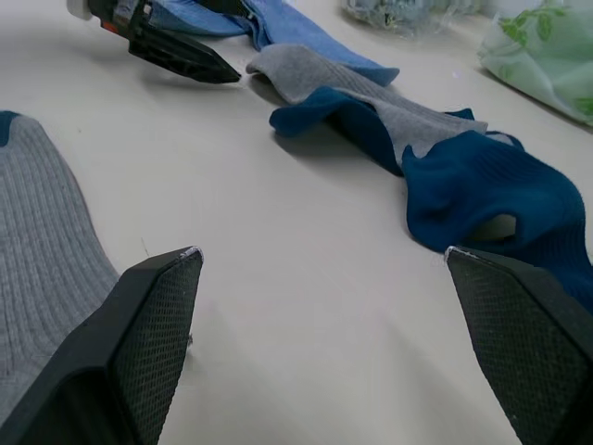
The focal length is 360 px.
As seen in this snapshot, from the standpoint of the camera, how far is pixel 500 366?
0.256 ft

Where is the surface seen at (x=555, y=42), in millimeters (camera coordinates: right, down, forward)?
(253, -174, 349)

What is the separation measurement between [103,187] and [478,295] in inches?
6.68

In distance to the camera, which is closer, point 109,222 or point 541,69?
point 109,222

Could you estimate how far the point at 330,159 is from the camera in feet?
0.762

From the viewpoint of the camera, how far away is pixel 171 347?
0.263ft

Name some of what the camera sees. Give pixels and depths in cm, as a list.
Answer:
- navy socks (482, 199): 19.4 cm
- flat grey sock (37, 269): 13.7 cm

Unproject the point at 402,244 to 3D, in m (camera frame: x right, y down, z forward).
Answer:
(0.057, 0.013, 0.194)

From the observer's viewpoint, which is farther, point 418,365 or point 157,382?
point 418,365

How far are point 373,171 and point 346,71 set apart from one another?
0.085 meters

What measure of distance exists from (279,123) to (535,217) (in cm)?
15.0

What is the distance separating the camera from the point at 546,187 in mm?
191

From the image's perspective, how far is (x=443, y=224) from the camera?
195mm

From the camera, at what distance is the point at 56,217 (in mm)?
156

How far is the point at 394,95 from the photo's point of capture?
0.871 ft

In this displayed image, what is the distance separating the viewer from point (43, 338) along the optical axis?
120 mm

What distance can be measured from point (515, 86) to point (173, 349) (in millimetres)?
424

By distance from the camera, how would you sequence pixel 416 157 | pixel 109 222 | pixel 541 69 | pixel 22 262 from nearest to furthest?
pixel 22 262, pixel 109 222, pixel 416 157, pixel 541 69
